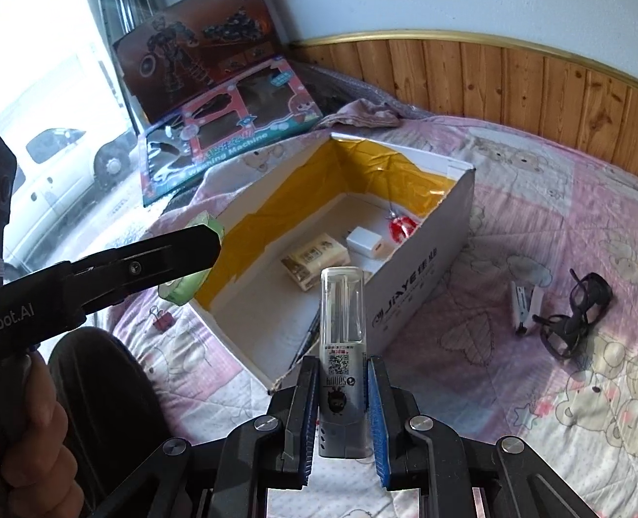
Range to point 272,125?
A: 116.2 cm
B: 38.1 cm
C: 66.6 cm
C
Which has the larger depth value, point 507,242 or point 338,156?
A: point 338,156
B: point 507,242
A
Please give distance of point 338,156 from point 291,499.
A: 32.3 cm
B: 45.3 cm
B
